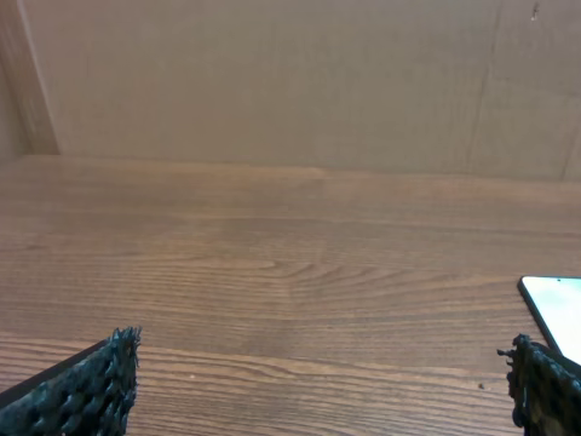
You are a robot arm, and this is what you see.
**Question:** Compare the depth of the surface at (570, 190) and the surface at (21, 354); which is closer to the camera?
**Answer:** the surface at (21, 354)

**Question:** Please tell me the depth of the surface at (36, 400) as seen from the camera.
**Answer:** approx. 2.7 in

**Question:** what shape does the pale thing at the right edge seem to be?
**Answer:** the part in view looks like a flat rectangle with a rounded corner.

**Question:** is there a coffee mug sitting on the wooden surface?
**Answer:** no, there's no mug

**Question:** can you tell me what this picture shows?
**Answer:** a mostly bare brown wood-grain surface in front of a plain tan panel, with dark textured gripper fingers at the lower corners and part of a pale flat object with a dark edge on the right.

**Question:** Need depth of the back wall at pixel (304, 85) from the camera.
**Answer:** approx. 21.8 in

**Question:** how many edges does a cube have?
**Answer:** 12 edges

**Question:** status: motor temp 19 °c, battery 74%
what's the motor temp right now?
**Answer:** 19 °c

